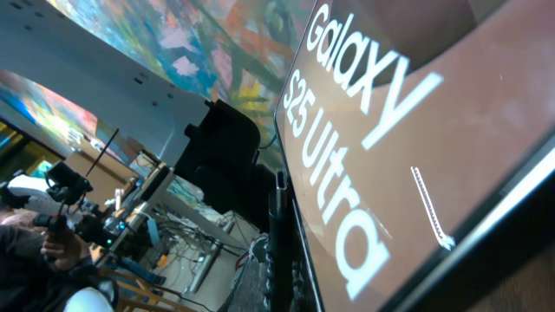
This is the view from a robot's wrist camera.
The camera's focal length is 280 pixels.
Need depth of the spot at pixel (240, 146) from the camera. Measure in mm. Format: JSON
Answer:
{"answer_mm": 296}
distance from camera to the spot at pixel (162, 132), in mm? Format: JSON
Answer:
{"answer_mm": 257}
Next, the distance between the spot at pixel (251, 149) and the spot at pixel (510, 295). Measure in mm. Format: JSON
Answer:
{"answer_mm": 231}
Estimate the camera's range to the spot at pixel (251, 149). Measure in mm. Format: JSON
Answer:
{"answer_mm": 302}
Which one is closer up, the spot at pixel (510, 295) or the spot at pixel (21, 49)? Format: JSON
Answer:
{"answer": "spot at pixel (510, 295)"}
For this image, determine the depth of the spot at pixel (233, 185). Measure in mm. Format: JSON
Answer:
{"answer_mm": 288}
